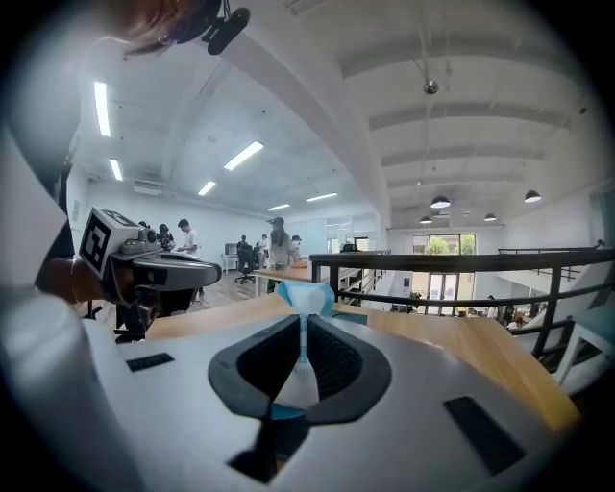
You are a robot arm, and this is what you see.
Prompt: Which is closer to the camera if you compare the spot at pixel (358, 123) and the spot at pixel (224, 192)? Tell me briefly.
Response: It's the spot at pixel (358, 123).

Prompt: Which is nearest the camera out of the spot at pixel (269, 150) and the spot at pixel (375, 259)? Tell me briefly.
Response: The spot at pixel (375, 259) is nearer the lens.

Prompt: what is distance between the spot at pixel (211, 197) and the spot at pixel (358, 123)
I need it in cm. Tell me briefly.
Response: About 596 cm.

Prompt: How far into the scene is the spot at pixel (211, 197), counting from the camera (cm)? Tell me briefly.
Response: Roughly 537 cm.

